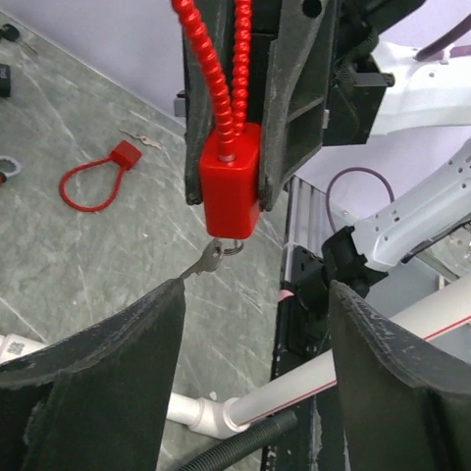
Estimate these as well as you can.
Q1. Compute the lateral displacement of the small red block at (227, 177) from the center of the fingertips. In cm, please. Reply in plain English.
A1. Close to 0.9 cm to the left.

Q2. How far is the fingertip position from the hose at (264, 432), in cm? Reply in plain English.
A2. Roughly 37.0 cm.

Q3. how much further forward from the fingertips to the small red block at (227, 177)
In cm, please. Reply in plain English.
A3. Looks like 2.0 cm.

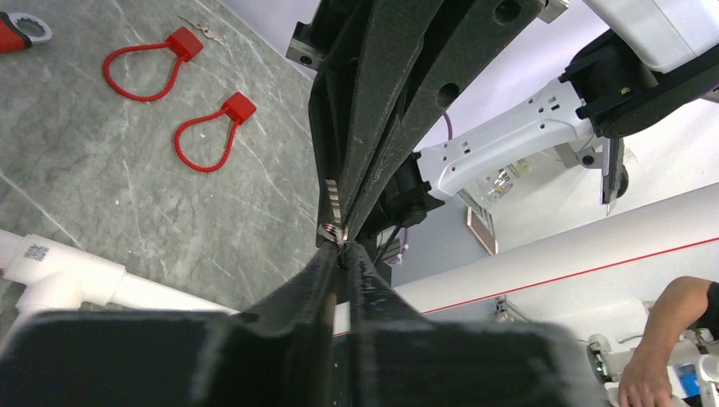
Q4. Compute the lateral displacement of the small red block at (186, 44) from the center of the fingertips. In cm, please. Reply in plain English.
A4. Close to 21.2 cm to the left.

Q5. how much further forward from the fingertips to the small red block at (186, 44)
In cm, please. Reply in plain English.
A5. Looks like 35.8 cm.

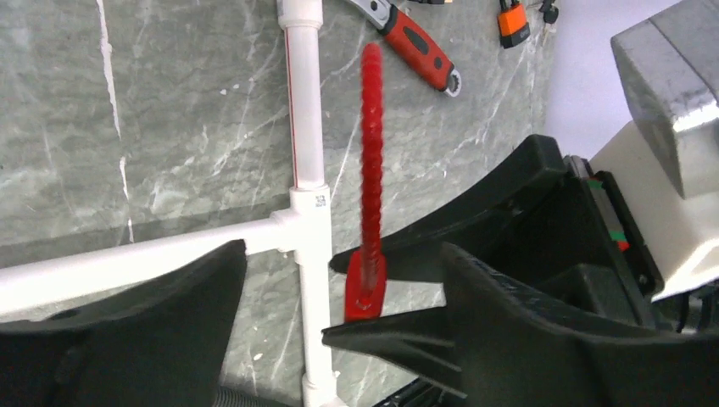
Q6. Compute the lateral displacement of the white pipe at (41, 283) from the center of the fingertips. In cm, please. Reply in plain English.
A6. Close to 16.8 cm to the left.

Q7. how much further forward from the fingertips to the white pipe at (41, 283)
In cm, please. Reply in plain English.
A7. Looks like 1.0 cm.

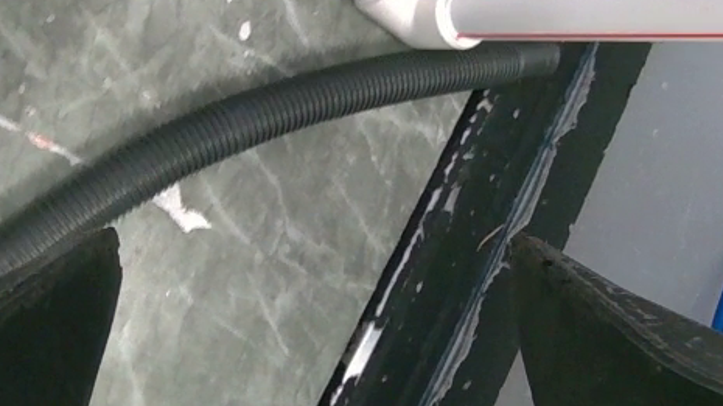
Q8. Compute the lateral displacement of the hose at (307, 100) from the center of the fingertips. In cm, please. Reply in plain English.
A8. Close to 1.0 cm to the left.

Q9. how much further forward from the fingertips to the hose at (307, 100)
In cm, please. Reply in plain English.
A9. Looks like 13.2 cm.

